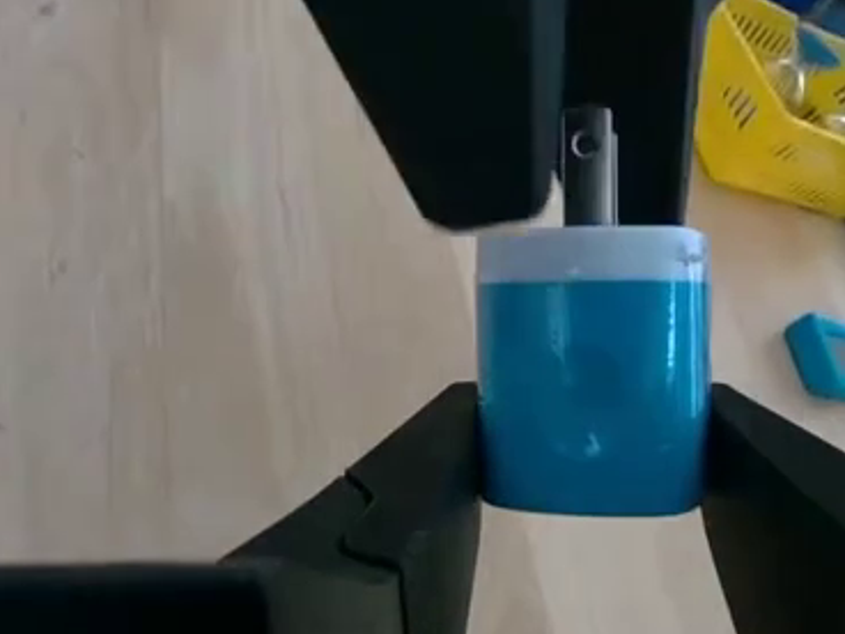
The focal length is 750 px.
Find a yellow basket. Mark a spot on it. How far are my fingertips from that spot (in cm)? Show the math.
Where the fingertips would meet: at (587, 411), depth ≈ 10.9 cm
Yellow basket: at (772, 155), depth ≈ 37.0 cm
Ahead = object depth − fingertip depth = 37.0 − 10.9 = 26.1 cm
Right of the fingertips ≈ 11.7 cm
Down from the fingertips ≈ -8.2 cm
Straight-line distance = √(ahead² + right² + down²) = √(26.1² + 11.7² + (-8.2)²) = 29.8 cm
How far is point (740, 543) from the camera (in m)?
0.087
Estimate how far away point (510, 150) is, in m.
0.068
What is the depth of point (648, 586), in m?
0.226
